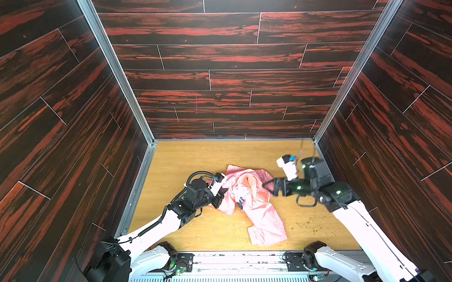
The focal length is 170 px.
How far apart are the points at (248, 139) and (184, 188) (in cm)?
73.3
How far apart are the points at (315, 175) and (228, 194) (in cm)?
40.5
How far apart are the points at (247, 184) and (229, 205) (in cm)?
14.6
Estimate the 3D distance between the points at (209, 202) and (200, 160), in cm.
46.7
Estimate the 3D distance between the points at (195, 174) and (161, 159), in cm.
63.8
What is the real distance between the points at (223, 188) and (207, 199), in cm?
10.4
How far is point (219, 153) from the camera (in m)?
1.153
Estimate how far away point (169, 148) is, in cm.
118.7
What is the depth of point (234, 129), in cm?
117.7
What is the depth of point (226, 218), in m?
0.881
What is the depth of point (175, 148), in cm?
118.1
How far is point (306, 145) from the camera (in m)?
1.193
